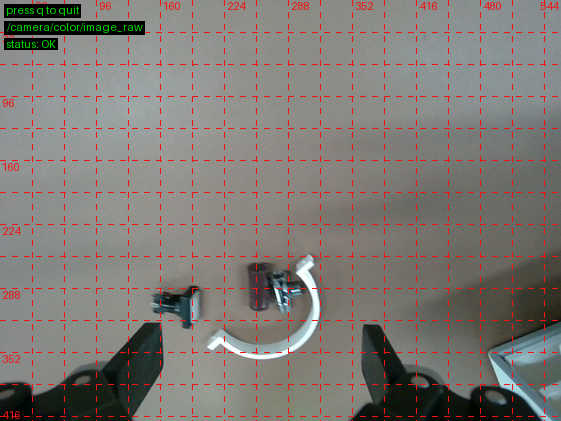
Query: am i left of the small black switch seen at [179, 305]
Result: No
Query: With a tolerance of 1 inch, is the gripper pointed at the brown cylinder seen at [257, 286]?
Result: No
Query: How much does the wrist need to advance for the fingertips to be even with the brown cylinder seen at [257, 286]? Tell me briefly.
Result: The axial distance from the jaws to the brown cylinder seen at [257, 286] is 11.3 inches.
